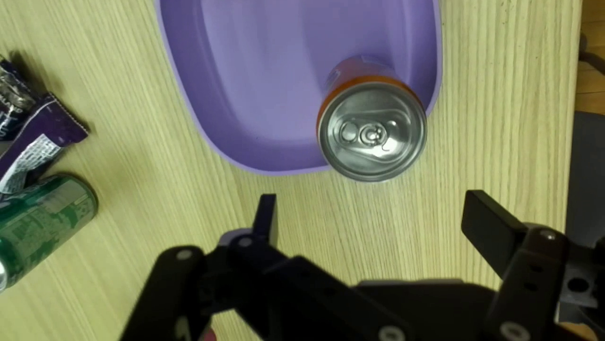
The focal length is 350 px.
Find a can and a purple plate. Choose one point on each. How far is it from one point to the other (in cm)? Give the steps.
Can: pixel (370, 129), depth ≈ 16.8 cm
Purple plate: pixel (257, 50), depth ≈ 26.7 cm
Offset across the image ≈ 10.0 cm
Depth offset = 26.7 - 16.8 = 9.9 cm
Total distance = √(offset across the image² + depth offset²) = √(10.0² + 9.9²) = 14.1 cm
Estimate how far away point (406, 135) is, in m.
0.167
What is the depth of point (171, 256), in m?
0.106
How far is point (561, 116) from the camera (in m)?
0.261
